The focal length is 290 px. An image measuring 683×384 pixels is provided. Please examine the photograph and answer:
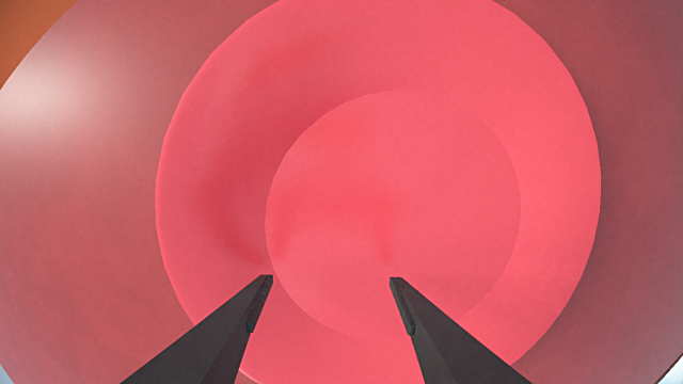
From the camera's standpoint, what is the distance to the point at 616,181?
12.6cm

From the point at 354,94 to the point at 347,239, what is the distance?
0.199 feet

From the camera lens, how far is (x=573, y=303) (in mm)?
143

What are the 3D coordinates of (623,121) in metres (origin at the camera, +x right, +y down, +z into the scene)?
(0.179, -0.045, 0.118)

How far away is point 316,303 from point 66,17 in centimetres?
22.8

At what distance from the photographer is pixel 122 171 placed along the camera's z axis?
0.392 ft

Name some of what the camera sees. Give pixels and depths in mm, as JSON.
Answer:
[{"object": "plate", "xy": [379, 182], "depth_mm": 119}]

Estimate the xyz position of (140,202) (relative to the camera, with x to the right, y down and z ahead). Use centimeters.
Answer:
(-10.2, 0.5, 12.3)

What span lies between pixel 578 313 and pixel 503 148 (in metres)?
0.145

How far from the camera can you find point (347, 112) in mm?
113

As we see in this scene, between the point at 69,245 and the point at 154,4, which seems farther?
the point at 69,245

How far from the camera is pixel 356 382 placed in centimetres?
13.2

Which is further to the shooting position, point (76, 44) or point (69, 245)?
point (69, 245)

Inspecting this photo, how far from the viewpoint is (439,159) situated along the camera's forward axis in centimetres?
11.8

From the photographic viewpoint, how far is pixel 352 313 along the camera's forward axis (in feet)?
0.434

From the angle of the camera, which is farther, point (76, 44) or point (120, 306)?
point (120, 306)

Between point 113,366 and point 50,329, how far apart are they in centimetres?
8.2

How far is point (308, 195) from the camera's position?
0.393 feet
